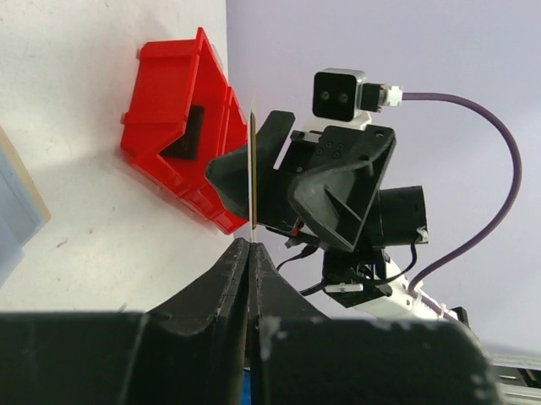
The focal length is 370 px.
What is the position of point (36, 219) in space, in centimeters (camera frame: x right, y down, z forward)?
(-19.6, 1.4, 29.9)

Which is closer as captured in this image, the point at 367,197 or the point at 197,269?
the point at 367,197

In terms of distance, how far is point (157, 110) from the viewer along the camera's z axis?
416mm

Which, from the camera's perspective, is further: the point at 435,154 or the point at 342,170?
the point at 435,154

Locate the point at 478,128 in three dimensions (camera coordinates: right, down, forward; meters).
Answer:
(0.419, -0.148, 0.741)

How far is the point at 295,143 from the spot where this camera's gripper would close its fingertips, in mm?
201

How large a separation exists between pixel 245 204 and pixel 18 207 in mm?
179

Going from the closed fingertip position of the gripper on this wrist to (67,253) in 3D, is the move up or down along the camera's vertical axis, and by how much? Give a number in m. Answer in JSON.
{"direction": "down", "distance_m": 0.030}

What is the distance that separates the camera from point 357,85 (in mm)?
309

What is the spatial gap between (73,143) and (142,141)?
0.261ft

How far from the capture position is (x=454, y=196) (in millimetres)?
784

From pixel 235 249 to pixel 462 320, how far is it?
517 mm

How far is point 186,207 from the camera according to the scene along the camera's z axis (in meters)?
0.604

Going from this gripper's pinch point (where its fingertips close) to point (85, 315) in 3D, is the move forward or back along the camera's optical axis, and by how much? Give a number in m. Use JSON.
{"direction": "back", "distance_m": 0.117}

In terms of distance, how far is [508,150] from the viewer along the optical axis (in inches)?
29.22

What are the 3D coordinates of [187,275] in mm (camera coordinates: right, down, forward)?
(-141, 124, 614)

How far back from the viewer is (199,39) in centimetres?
43.3

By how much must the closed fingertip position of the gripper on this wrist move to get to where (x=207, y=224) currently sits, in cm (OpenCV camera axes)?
(-11.2, 2.4, 55.2)

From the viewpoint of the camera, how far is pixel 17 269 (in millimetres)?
287

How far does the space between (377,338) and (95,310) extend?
1.366 ft

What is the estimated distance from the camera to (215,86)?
0.533 m

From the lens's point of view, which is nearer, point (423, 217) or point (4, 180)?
point (4, 180)

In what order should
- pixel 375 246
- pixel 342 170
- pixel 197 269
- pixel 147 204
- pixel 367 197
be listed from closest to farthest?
pixel 342 170
pixel 367 197
pixel 375 246
pixel 147 204
pixel 197 269

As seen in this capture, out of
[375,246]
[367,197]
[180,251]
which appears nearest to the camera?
[367,197]

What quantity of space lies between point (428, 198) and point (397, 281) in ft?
1.367

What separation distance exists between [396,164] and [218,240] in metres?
0.412

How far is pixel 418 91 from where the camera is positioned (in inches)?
29.43
